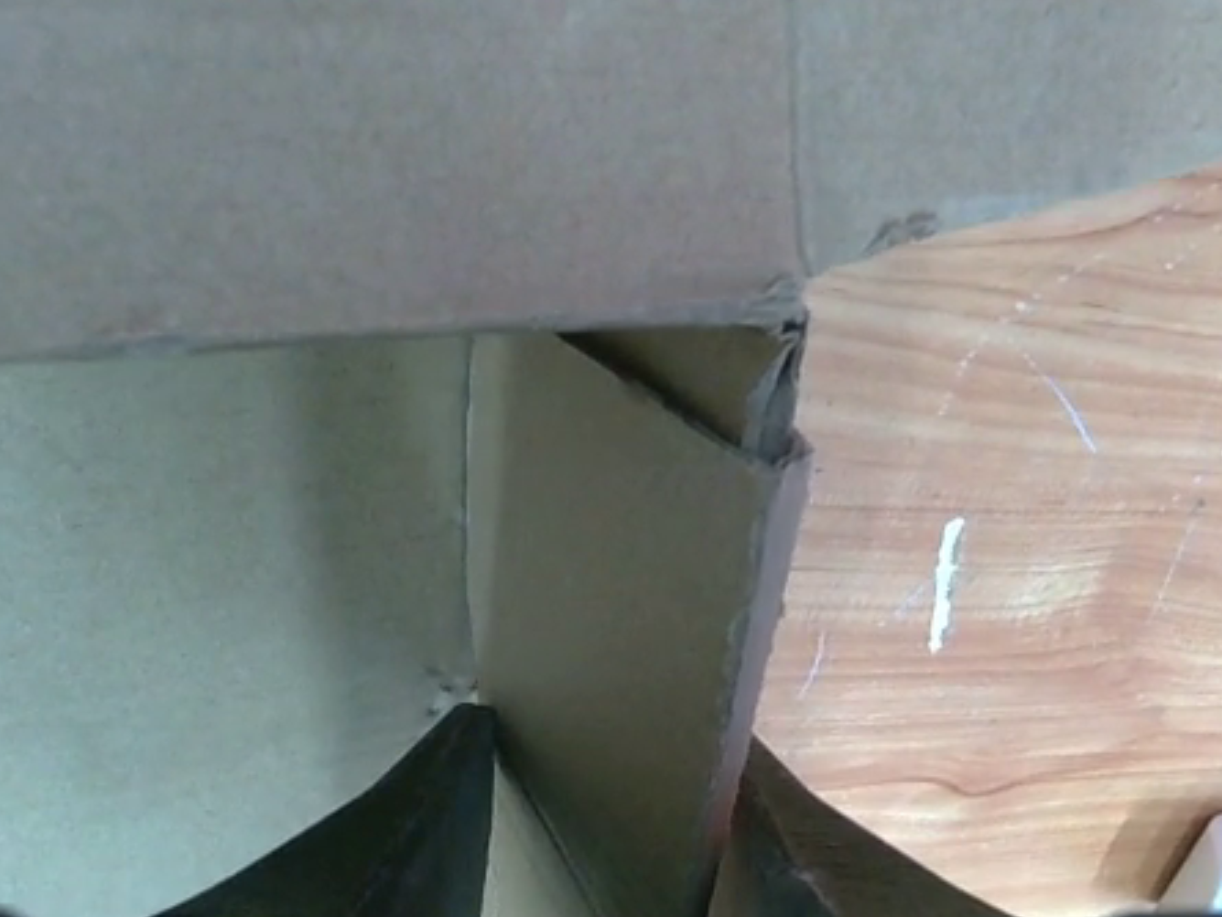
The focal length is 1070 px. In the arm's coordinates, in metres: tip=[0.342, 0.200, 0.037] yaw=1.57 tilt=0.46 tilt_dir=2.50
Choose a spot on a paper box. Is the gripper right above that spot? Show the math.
Paper box: pixel (111, 594)
Going straight down, the gripper lands at: (555, 729)
Offset right in the image: about -0.055 m
Offset up in the image: about 0.023 m
Image right, in the arm's axes = (cos(yaw), sin(yaw)) = (cos(1.57), sin(1.57)) = (0.001, 1.000)
Image up, in the arm's axes = (-sin(yaw), cos(yaw)) = (-1.000, 0.001)
Move = offset right * image right + offset up * image up = -0.055 * (0.001, 1.000) + 0.023 * (-1.000, 0.001) = (-0.023, -0.055) m
Goal = tip + move = (0.342, 0.200) + (-0.023, -0.055) = (0.319, 0.145) m
Distance to move = sqrt((-0.023)^2 + (-0.055)^2) = 0.060 m
Lined up (within 0.02 m)? 0.060 >= 0.02, so no
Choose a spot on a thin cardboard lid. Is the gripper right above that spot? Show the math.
Thin cardboard lid: pixel (15, 144)
Going straight down, the gripper lands at: (555, 729)
Offset right in the image: about -0.043 m
Offset up in the image: about 0.082 m
Image right, in the arm's axes = (cos(yaw), sin(yaw)) = (cos(1.57), sin(1.57)) = (0.001, 1.000)
Image up, in the arm's axes = (-sin(yaw), cos(yaw)) = (-1.000, 0.001)
Move = offset right * image right + offset up * image up = -0.043 * (0.001, 1.000) + 0.082 * (-1.000, 0.001) = (-0.082, -0.043) m
Goal = tip + move = (0.342, 0.200) + (-0.082, -0.043) = (0.260, 0.157) m
Distance to move = sqrt((-0.082)^2 + (-0.043)^2) = 0.093 m
Lined up (within 0.02 m)? 0.093 >= 0.02, so no
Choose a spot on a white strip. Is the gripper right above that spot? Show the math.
White strip: pixel (954, 528)
Going straight down, the gripper lands at: (555, 729)
Offset right in the image: about 0.073 m
Offset up in the image: about 0.013 m
Image right, in the arm's axes = (cos(yaw), sin(yaw)) = (cos(1.57), sin(1.57)) = (0.001, 1.000)
Image up, in the arm's axes = (-sin(yaw), cos(yaw)) = (-1.000, 0.001)
Move = offset right * image right + offset up * image up = 0.073 * (0.001, 1.000) + 0.013 * (-1.000, 0.001) = (-0.013, 0.073) m
Goal = tip + move = (0.342, 0.200) + (-0.013, 0.073) = (0.329, 0.273) m
Distance to move = sqrt((-0.013)^2 + 0.073^2) = 0.074 m
Lined up (within 0.02 m)? 0.074 >= 0.02, so no
